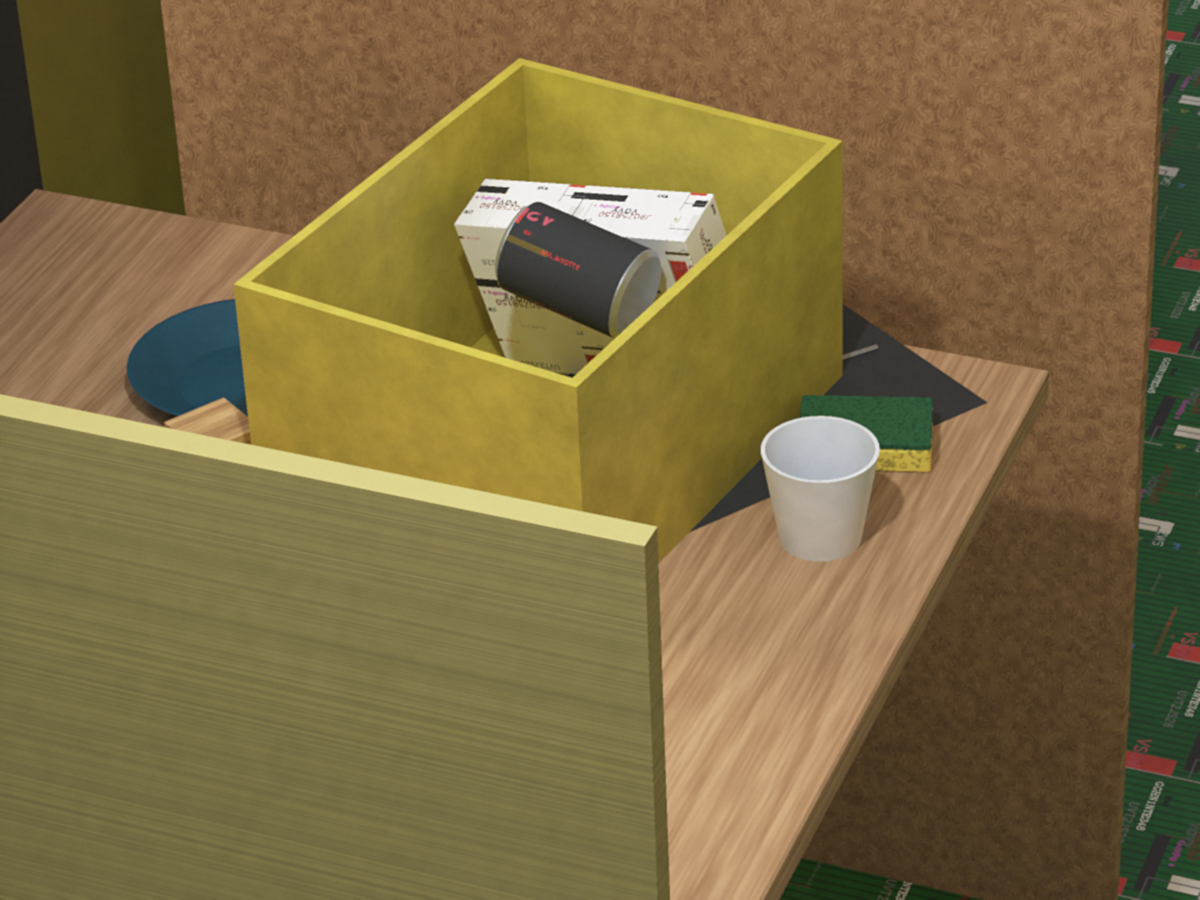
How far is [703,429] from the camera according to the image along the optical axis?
2.781 meters

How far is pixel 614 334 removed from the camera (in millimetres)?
2780

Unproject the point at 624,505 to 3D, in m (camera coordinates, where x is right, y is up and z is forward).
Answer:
(0.018, -0.041, 2.698)

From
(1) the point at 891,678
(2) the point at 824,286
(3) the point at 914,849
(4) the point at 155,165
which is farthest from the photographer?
(4) the point at 155,165

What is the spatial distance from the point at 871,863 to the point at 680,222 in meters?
1.132

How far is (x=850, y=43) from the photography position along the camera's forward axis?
126.97 inches

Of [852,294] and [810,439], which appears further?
[852,294]

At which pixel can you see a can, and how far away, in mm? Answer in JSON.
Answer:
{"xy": [577, 269], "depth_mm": 2766}

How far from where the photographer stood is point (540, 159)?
302.6 centimetres

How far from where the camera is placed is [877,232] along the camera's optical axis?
10.901 feet

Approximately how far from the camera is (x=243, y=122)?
3.533 m

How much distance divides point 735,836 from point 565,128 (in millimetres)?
729

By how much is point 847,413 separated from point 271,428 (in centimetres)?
46.1

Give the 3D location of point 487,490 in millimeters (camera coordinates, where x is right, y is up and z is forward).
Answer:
(-83, -30, 2682)

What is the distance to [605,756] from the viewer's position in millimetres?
2147

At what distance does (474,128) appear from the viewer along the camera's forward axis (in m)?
2.943

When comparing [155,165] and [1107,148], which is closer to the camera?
[1107,148]

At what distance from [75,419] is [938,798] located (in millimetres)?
1666
